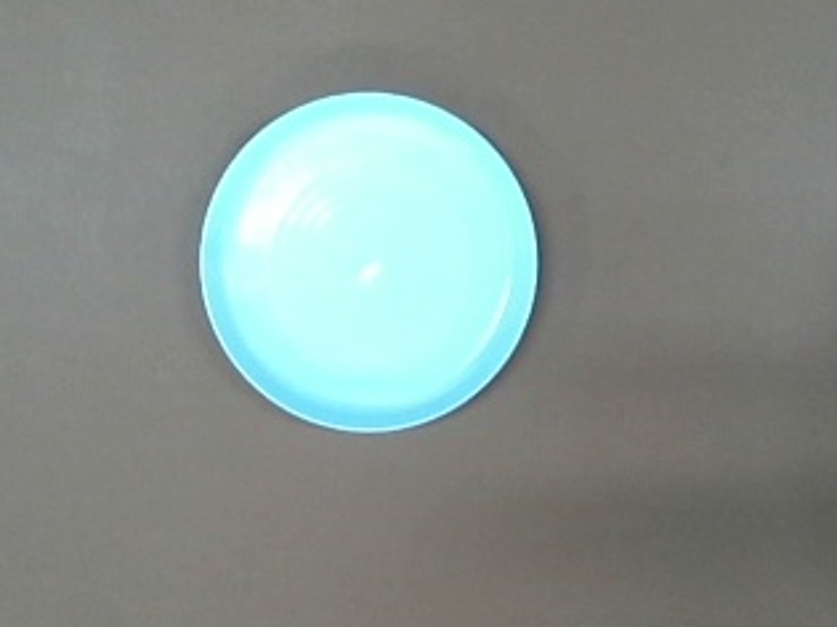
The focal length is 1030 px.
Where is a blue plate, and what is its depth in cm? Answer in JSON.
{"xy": [370, 264], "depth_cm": 57.9}
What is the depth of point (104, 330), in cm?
58.9
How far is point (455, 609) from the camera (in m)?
0.604
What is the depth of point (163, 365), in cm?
59.1
